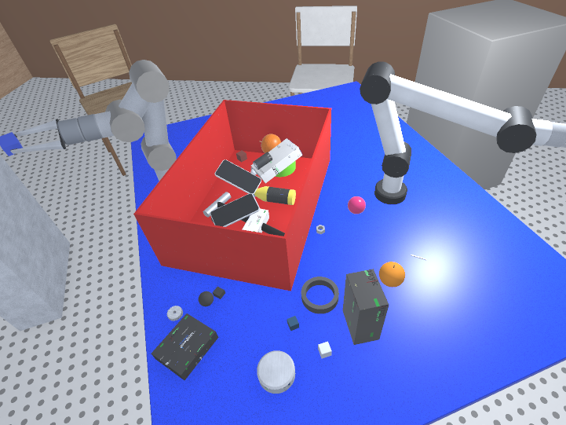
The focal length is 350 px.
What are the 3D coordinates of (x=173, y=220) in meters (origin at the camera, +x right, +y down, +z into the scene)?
(-0.270, 0.019, 0.869)

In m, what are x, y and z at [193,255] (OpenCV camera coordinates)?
(-0.244, 0.118, 0.960)

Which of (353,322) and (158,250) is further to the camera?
(158,250)

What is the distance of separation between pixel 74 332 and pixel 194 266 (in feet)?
3.781

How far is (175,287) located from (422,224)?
0.768m

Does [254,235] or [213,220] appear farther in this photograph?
[213,220]

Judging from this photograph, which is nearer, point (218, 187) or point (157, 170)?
point (157, 170)

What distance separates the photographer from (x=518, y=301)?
0.883 metres

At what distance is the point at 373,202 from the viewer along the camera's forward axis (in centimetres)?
117.5

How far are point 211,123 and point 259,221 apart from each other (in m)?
0.394

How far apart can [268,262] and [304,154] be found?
23.75 inches

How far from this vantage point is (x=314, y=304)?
89.4 centimetres

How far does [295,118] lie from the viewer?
1.259 m

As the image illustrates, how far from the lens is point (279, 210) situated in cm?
117.4

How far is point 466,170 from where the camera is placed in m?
2.027

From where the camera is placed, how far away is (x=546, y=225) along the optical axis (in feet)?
6.521

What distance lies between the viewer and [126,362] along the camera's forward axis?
1611 millimetres

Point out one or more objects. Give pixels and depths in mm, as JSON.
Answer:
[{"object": "can", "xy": [275, 371], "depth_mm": 772}, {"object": "box", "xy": [279, 160], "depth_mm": 1201}, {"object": "phone", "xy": [235, 210], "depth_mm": 1111}]
